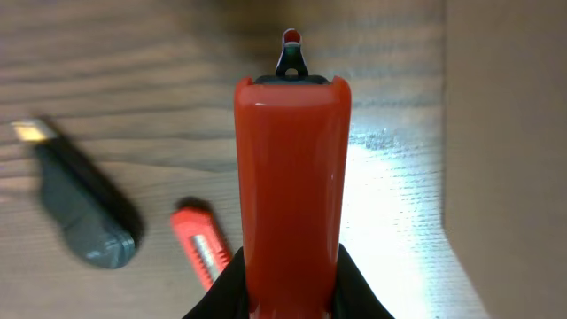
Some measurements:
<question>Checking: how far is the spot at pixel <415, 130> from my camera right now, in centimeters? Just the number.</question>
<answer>13.8</answer>
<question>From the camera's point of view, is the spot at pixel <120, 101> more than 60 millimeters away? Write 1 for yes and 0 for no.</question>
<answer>1</answer>
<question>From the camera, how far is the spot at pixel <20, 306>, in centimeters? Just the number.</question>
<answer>24.1</answer>
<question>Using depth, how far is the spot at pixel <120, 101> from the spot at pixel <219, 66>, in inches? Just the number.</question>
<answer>2.2</answer>
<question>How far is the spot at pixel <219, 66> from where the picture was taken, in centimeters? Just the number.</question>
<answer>13.2</answer>
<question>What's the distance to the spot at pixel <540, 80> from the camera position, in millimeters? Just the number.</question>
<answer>123</answer>
